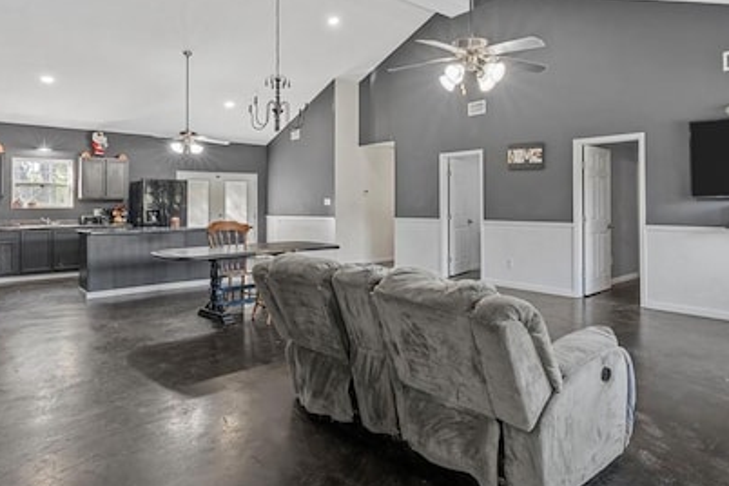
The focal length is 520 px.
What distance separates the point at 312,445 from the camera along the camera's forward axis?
2.82 metres

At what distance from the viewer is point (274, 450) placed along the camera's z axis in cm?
278

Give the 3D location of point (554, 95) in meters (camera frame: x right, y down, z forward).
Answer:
(2.43, -1.89, 6.28)

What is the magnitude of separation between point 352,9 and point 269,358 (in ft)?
16.4

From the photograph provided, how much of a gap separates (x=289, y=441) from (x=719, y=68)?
521 centimetres

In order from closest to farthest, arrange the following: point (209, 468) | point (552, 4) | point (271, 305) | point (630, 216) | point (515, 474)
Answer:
point (515, 474), point (209, 468), point (271, 305), point (552, 4), point (630, 216)

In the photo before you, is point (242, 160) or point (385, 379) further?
point (242, 160)

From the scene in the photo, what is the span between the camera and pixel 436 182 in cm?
795

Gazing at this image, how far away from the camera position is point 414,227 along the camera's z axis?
8374 millimetres

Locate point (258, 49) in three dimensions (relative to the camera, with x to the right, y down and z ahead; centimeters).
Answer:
(-151, -283, 761)

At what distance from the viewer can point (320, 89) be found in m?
9.33

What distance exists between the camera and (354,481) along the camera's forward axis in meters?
2.44

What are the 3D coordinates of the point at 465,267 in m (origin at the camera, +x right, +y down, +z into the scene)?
(1.66, 0.38, 8.35)

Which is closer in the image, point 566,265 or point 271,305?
point 271,305

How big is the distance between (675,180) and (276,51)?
5533mm

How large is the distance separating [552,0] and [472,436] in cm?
584

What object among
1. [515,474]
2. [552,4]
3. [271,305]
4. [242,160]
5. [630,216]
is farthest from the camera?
[242,160]

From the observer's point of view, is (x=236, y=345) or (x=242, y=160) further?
(x=242, y=160)

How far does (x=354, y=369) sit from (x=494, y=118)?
5167 millimetres

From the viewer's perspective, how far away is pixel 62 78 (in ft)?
25.0

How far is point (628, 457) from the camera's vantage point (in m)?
2.50

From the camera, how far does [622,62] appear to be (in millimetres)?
5551

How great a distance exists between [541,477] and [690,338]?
127 inches
